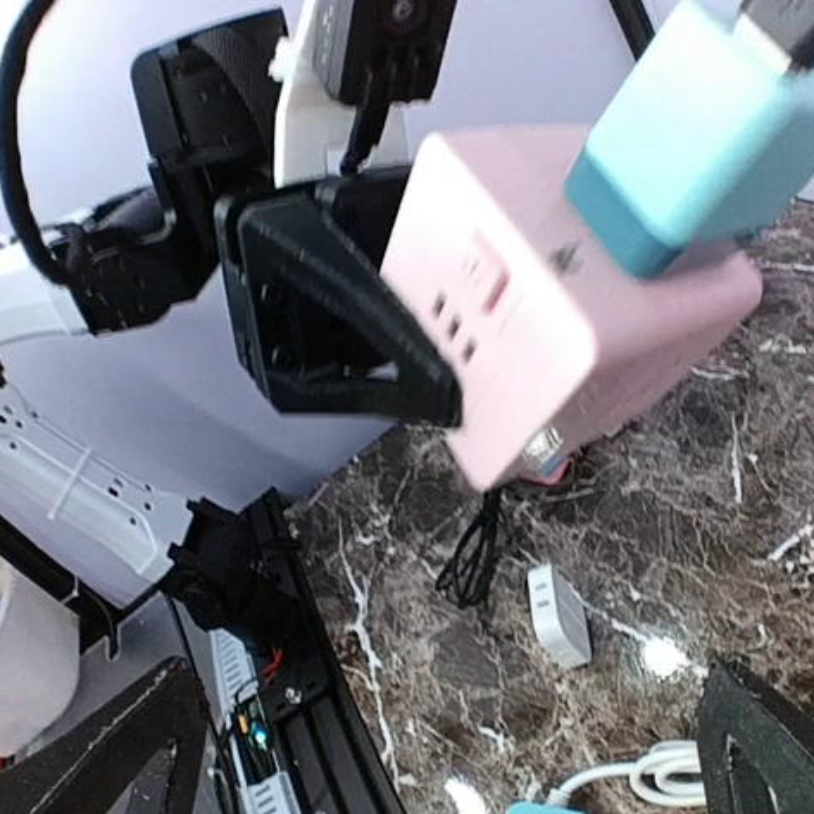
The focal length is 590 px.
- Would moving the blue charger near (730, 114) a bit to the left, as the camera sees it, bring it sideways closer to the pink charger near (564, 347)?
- yes
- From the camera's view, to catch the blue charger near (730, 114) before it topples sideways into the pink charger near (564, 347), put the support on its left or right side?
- left
